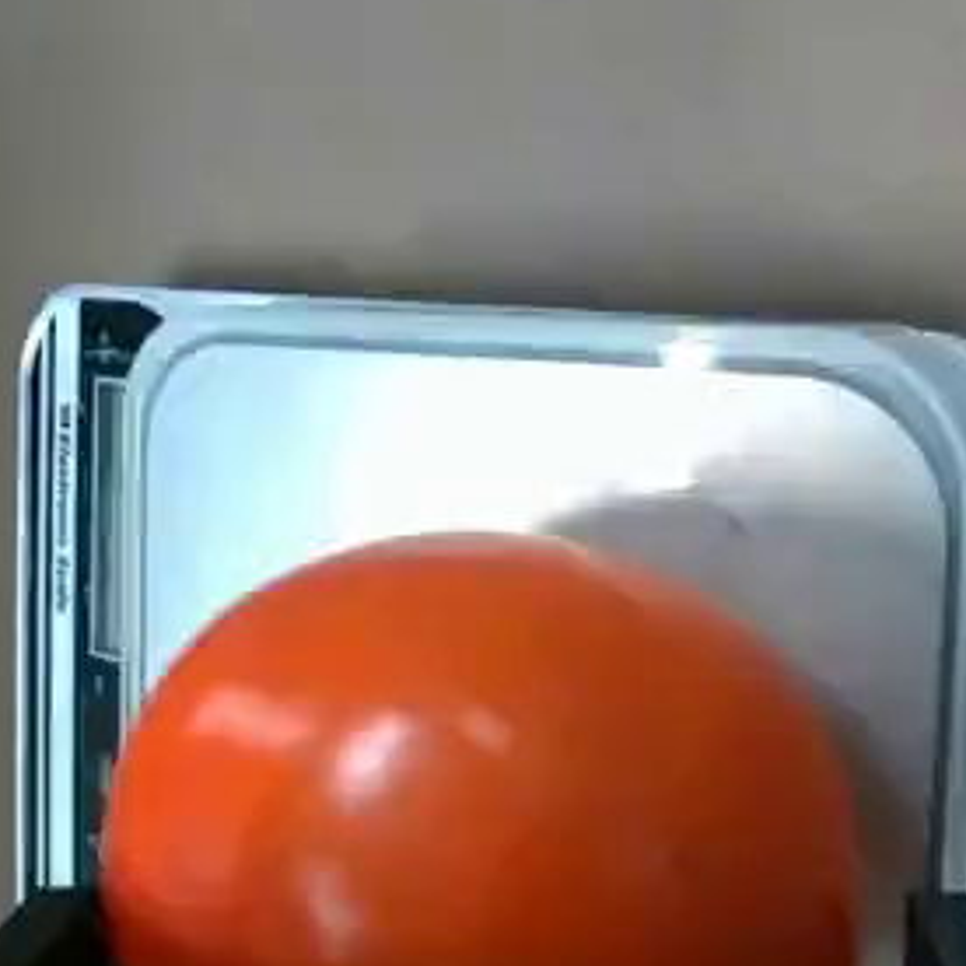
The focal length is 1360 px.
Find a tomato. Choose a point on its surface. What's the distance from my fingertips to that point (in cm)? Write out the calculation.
Where the fingertips would meet: pixel (518, 904), depth ≈ 15.6 cm
Tomato: pixel (484, 869), depth ≈ 12.2 cm
Ahead = object depth - fingertip depth = 12.2 - 15.6 = -3.4 cm
Right of the fingertips ≈ -0.1 cm
Down from the fingertips ≈ -1.5 cm
Total distance = sqrt(ahead^2 + right^2 + down^2) = sqrt((-3.4)^2 + (-0.1)^2 + (-1.5)^2) = 3.7 cm
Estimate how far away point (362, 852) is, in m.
0.123
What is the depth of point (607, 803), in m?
0.125
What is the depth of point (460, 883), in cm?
12.2
